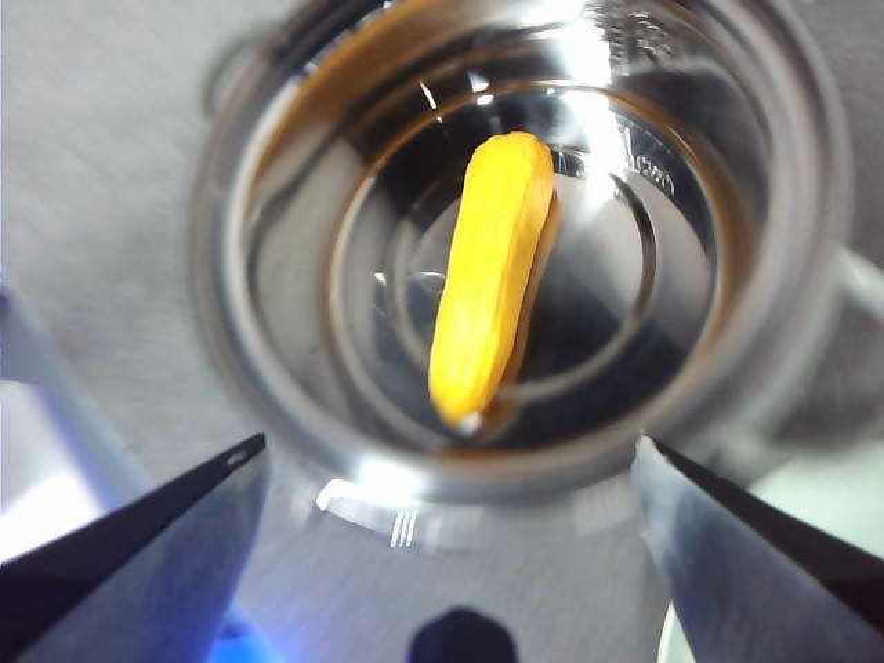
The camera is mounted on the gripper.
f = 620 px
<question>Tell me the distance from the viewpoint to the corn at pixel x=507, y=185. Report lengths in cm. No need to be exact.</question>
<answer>roughly 27 cm</answer>
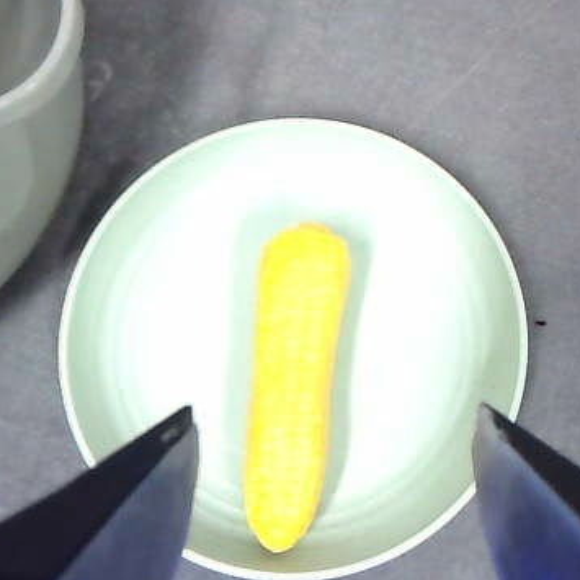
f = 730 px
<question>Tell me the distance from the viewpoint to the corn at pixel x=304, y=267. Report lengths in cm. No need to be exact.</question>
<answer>roughly 30 cm</answer>
